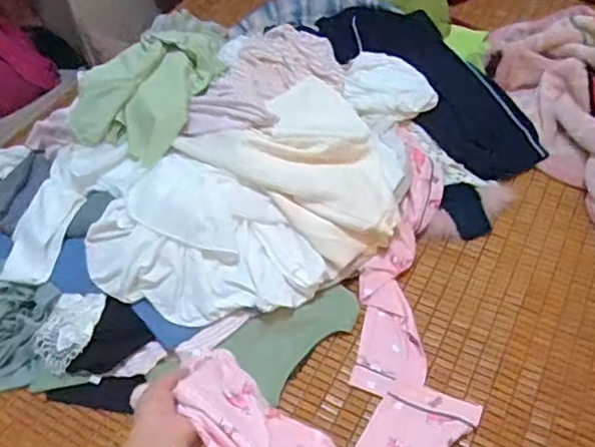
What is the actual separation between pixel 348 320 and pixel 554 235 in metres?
0.451

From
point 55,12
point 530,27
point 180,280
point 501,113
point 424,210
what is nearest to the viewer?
point 180,280

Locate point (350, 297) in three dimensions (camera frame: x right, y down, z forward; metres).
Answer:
(0.093, 0.131, 1.068)

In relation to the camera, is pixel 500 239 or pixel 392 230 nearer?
pixel 392 230

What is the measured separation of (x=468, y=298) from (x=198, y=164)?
539 millimetres

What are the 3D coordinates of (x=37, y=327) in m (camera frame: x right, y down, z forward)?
(-0.442, 0.176, 1.025)

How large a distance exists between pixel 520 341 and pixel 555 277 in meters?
0.162

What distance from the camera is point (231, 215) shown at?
40.46 inches

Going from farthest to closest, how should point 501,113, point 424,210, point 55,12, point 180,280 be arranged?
point 55,12
point 501,113
point 424,210
point 180,280

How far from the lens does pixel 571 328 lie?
1024 millimetres

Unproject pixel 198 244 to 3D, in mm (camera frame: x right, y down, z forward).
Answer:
(-168, 35, 1026)

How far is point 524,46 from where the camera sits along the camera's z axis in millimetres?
1451

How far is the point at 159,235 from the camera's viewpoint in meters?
1.019

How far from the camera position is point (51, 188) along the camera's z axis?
117.1 cm

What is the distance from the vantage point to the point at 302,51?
1299 mm

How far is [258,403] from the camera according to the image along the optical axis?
2.114 feet

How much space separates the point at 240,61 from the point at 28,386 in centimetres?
74.7

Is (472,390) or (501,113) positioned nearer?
(472,390)

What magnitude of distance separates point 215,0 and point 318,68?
848 mm

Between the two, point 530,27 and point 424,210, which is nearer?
point 424,210

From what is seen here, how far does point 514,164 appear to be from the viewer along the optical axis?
4.286 feet

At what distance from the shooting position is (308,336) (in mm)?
1015

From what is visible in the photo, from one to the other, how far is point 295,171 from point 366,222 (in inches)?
6.01
